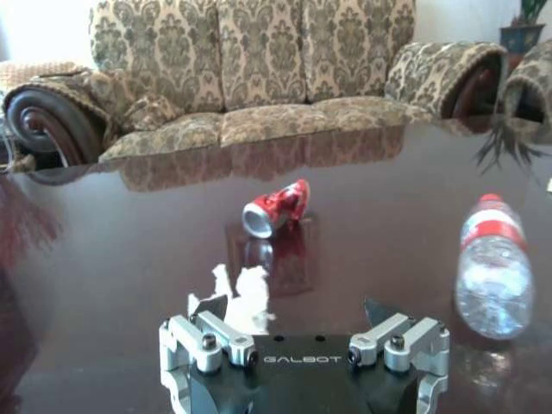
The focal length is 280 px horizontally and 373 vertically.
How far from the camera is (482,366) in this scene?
0.267 metres

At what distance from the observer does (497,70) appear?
4.409 ft

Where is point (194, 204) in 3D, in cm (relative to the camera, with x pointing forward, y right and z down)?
(58.9, -17.9, -0.9)

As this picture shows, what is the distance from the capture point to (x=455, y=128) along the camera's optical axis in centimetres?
93.1

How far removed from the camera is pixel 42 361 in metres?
0.302

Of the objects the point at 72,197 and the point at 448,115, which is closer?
the point at 72,197

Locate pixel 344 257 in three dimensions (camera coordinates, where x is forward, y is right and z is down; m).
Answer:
(0.411, 0.095, 0.052)

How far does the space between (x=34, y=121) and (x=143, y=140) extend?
16.57 inches

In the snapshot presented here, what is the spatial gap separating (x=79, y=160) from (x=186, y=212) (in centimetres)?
97.9

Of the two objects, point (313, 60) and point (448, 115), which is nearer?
point (448, 115)

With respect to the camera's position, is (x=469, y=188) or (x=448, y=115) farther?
(x=448, y=115)

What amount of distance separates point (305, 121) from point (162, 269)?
1051mm

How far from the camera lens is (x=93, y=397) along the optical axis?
0.267m

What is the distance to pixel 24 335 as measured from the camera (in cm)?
33.3

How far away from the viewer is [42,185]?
0.738 m

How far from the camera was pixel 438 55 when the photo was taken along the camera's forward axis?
147.3cm

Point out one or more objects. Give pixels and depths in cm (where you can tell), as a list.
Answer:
- bottle [492, 268]: 28.9 cm
- paper wad [242, 294]
- can [276, 210]: 45.6 cm

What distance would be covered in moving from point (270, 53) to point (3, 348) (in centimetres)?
169.2
